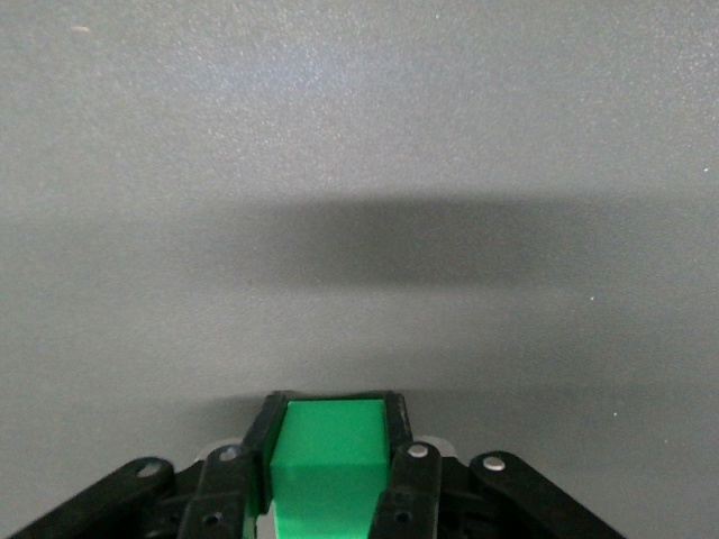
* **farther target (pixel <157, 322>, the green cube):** pixel <157, 322>
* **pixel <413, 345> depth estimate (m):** 0.15
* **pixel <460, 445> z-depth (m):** 0.16
